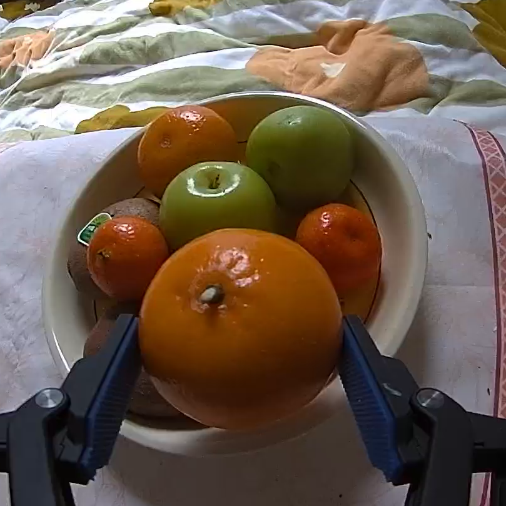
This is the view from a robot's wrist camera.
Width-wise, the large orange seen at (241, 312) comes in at 2.2in.
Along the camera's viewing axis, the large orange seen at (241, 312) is 3.6in out.
